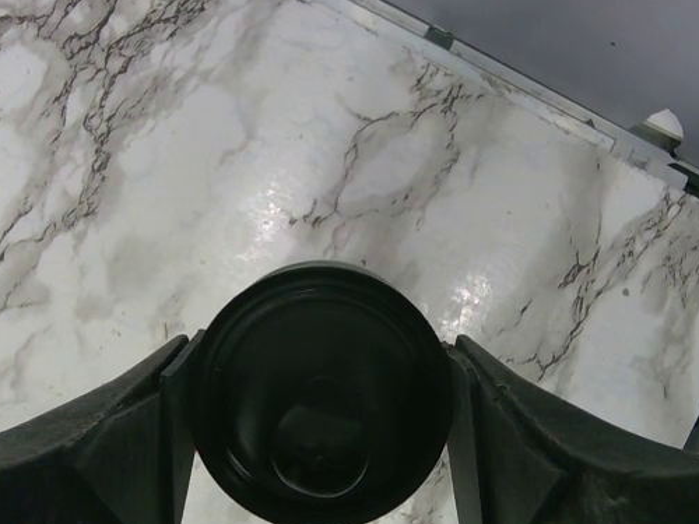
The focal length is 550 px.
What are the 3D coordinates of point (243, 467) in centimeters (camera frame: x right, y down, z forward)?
(-2.4, 4.7, 12.3)

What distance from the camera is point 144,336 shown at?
23.0 centimetres

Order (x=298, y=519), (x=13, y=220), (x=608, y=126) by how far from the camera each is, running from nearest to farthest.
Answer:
(x=298, y=519), (x=13, y=220), (x=608, y=126)

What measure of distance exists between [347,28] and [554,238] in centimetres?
12.6

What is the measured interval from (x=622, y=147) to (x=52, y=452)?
0.860 ft

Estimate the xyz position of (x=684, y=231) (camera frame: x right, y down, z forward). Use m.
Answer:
(0.149, -0.014, 0.241)

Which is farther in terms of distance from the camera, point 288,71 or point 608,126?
point 608,126

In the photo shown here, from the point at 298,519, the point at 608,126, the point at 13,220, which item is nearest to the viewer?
the point at 298,519

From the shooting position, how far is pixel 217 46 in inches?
9.14

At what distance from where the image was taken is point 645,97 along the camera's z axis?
25.5cm

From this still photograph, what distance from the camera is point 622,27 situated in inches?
8.57

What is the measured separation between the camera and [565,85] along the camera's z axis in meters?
0.27

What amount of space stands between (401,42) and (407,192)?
0.07 meters

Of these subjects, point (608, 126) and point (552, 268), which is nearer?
point (552, 268)

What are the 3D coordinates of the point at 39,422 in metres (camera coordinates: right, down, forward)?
(-0.050, 0.026, 0.087)

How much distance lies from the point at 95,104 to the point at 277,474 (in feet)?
0.59

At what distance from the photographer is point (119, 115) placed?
0.755 feet

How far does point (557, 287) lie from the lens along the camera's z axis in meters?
0.24

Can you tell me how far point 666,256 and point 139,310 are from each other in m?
0.23

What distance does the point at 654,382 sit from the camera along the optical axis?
0.24 metres

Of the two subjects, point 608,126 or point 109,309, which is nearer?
point 109,309

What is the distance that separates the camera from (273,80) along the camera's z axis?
23.3 centimetres

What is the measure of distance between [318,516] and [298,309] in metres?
0.05
